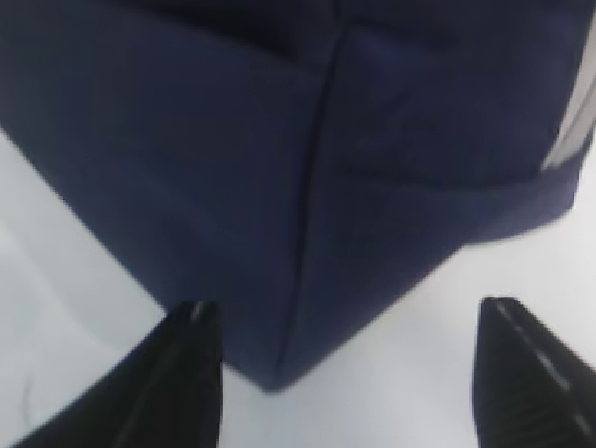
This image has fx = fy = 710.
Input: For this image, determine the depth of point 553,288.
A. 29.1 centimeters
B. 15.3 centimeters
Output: A. 29.1 centimeters
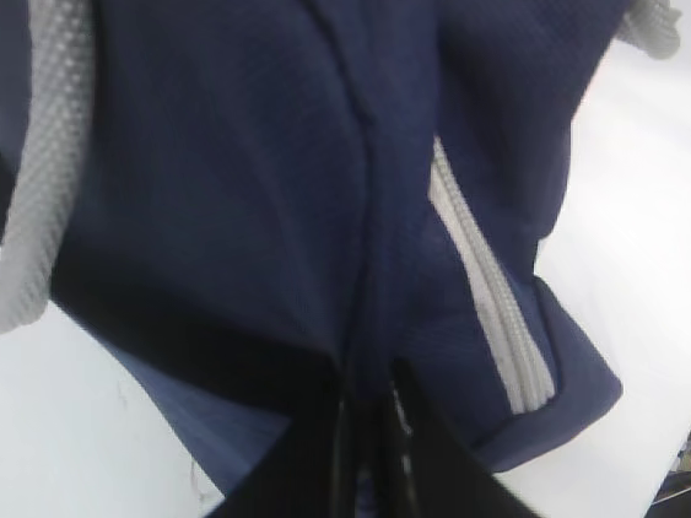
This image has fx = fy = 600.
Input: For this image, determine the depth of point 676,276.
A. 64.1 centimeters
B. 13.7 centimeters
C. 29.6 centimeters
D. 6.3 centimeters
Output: C. 29.6 centimeters
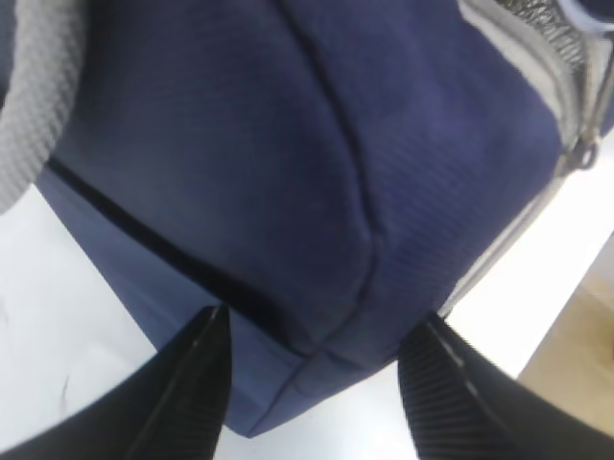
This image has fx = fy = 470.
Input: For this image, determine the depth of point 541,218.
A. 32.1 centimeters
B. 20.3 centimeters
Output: A. 32.1 centimeters
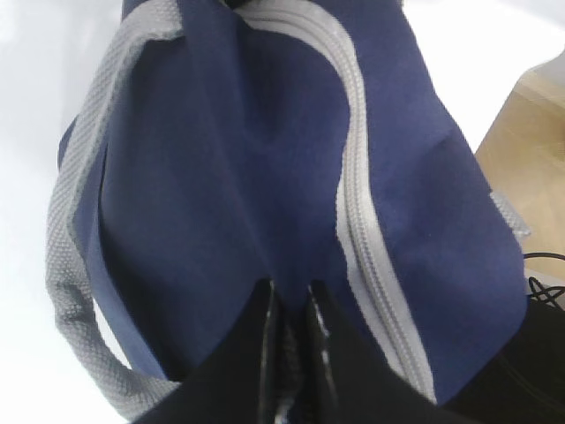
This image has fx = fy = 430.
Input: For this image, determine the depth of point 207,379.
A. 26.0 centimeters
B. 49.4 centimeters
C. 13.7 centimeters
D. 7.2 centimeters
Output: D. 7.2 centimeters
